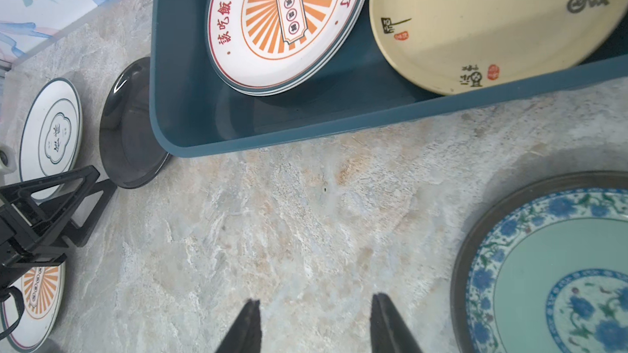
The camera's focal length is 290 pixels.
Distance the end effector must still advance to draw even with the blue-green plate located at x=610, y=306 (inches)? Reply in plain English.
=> Along where the gripper points, the separation between its tips and the blue-green plate located at x=610, y=306 is 1.9 inches.
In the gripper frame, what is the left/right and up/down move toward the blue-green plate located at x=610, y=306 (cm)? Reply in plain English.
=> To line the gripper up with the blue-green plate located at x=610, y=306 in its own frame, it should move 16.5 centimeters right and 5.7 centimeters down.
